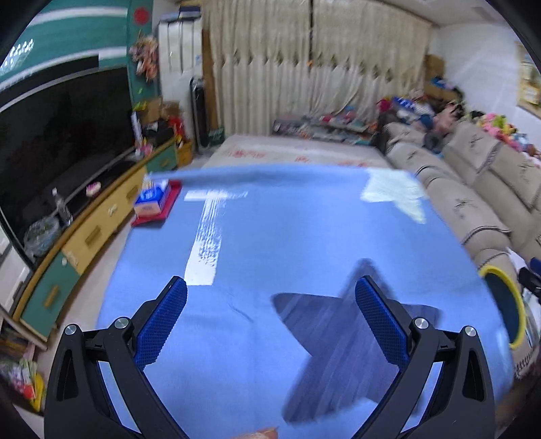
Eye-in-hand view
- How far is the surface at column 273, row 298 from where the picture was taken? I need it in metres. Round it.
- 0.22 m
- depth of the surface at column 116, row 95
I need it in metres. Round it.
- 1.14 m
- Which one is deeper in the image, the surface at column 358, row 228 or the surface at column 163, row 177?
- the surface at column 163, row 177
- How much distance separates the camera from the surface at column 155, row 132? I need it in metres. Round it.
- 1.57 m
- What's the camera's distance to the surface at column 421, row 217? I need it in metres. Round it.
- 0.33 m
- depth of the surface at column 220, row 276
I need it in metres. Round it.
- 0.24 m
